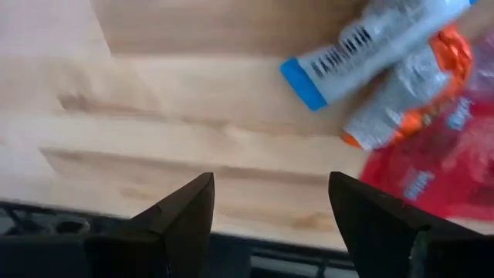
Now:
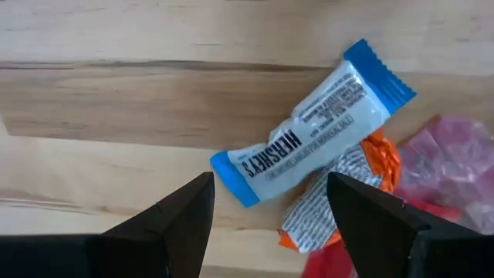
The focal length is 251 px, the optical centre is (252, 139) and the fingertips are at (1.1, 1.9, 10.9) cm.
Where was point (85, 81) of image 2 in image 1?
out of view
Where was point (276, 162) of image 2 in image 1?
[347, 61]
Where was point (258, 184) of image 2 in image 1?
[326, 86]
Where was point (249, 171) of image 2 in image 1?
[319, 74]
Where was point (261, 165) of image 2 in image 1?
[331, 66]
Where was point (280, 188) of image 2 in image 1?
[349, 87]
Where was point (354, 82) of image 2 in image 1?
out of view
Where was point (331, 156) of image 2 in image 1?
[402, 51]
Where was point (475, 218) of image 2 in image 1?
out of view
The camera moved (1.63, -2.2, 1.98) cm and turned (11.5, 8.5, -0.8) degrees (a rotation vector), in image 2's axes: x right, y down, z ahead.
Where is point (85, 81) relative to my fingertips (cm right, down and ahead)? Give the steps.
Same point in image 1: out of view, so can't triangulate
Depth by eye ≈ 11.9 cm
Right of the camera = (x − centre x) × depth / focal length = (85 − 252) × 11.9 / 251 = -7.9 cm
Down from the camera = (y − centre y) × depth / focal length = (81 − 139) × 11.9 / 251 = -2.7 cm
From the fingertips = (right, down, depth) − fingertips = (-7.9, -2.7, 11.9) − (1.1, 1.9, 10.9) = (-9.0, -4.6, 1.0) cm
Would closing now pinch that exact spot? no
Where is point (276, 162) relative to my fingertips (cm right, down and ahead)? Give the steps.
Same point in image 1: (347, 61)
Lens distortion: small
Without the rotation = (347, 61) rotated by (-11.5, -8.5, 0.8) degrees = (304, 117)
Shift in y = 117 − 162 = -45 px
Pixels from centre = 117 − 139 = -22 px
Depth = (focal length × move down − pixels from centre × move ahead) / shift = (251 × (-2.2) − (-22) × 1.98) / (-45) = (-552.2 − (-43.56)) / (-45) = -508.64 / (-45) = 11.3 cm
Right of the camera = (x − centre x) × depth / focal length = (276 − 252) × 11.3 / 251 = 1.1 cm
Down from the camera = (y − centre y) × depth / focal length = (162 − 139) × 11.3 / 251 = 1.0 cm
From the fingertips = (right, down, depth) − fingertips = (1.1, 1.0, 11.3) − (1.1, 1.9, 10.9) = (0.0, -0.9, 0.4) cm
Would closing now pinch that exact spot? maybe
